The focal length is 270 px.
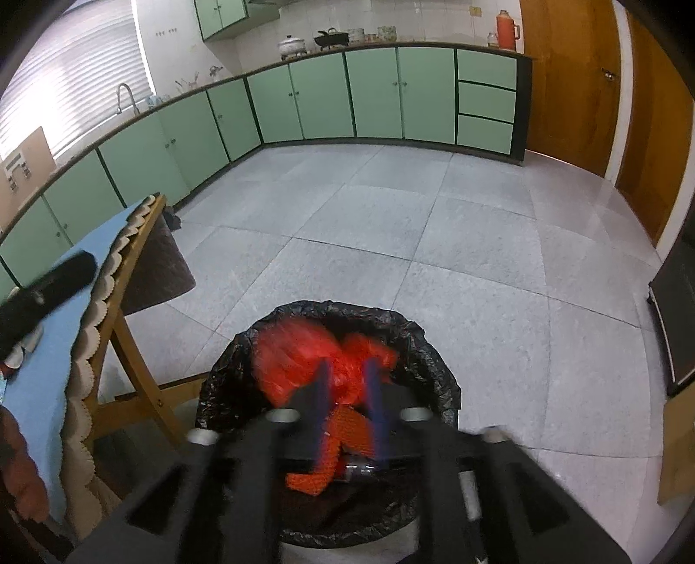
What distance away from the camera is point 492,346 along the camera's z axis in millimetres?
637

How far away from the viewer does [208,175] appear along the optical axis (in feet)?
5.54

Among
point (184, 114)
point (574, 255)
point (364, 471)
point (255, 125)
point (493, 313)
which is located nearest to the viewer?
point (364, 471)

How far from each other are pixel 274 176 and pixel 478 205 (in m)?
1.25

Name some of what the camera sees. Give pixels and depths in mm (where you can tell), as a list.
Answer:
- bin (433, 373): 312 mm
- red plastic bag (300, 360)

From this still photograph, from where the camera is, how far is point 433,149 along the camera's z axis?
1579mm

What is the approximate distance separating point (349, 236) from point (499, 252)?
58.2 centimetres

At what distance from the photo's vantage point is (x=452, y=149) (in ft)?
4.95

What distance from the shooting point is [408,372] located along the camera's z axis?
33.5 centimetres

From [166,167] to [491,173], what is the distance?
2.08 m

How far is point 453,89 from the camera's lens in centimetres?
118.0

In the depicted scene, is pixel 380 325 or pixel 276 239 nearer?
pixel 380 325

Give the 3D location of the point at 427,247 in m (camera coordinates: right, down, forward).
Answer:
(0.284, -0.174, 0.923)

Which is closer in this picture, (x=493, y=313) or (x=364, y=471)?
(x=364, y=471)

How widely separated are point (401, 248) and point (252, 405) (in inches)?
29.03

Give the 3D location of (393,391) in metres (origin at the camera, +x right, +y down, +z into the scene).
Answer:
(0.017, 0.036, 0.094)

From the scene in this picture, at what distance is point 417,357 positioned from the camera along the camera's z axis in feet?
1.08

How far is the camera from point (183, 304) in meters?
0.91
